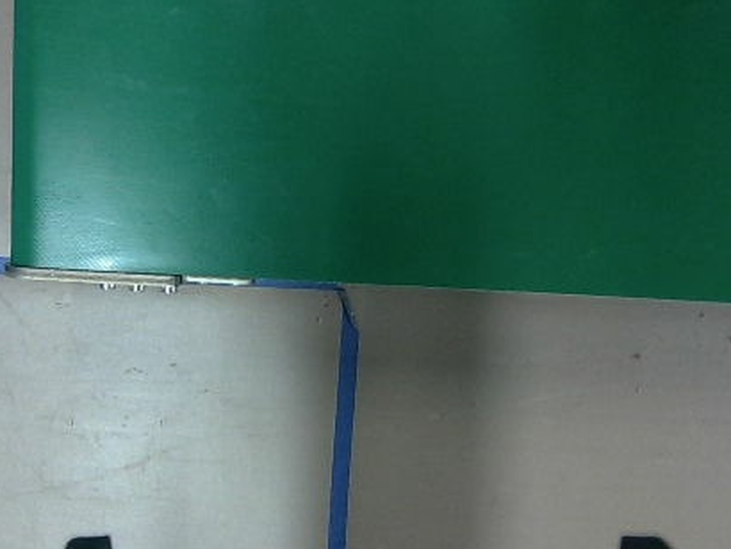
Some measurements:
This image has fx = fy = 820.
Prompt: Looking at this photo, is the surface at [341, 95] or the surface at [362, 394] farther from where the picture was taken?
Response: The surface at [362, 394]

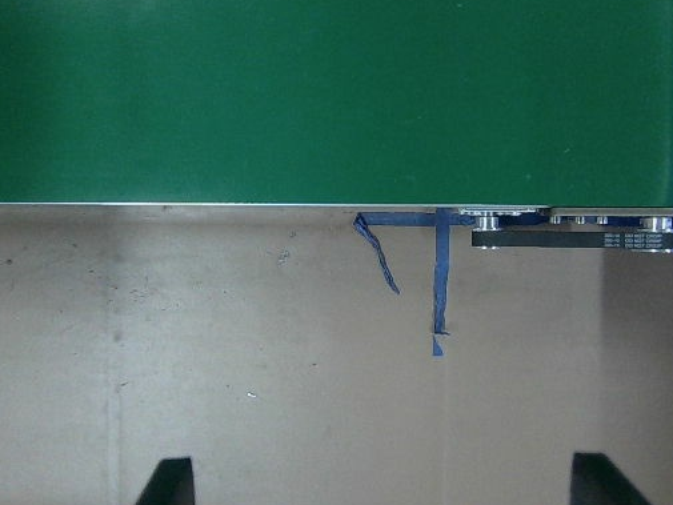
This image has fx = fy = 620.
Prompt: Looking at this photo, is the surface at [411, 72] or the surface at [605, 363] farther from where the picture was taken?
Response: The surface at [605, 363]

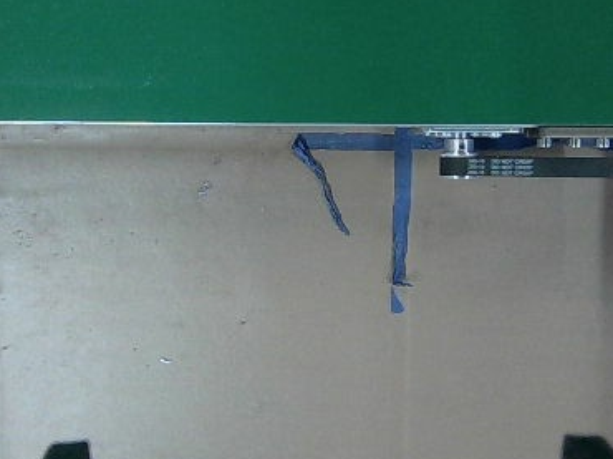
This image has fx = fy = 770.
Prompt: Looking at this photo, is the surface at [234, 249] or the surface at [30, 22] farther from where the picture was taken?
Response: The surface at [234, 249]

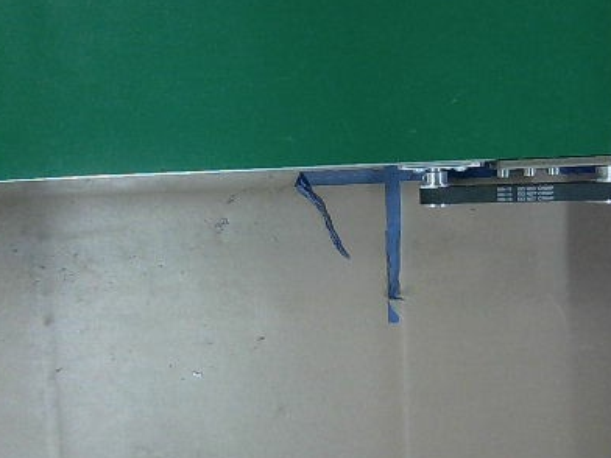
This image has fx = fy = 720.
Prompt: Looking at this photo, is the surface at [265, 42] or the surface at [438, 440] farther from where the picture was taken?
Response: The surface at [438, 440]

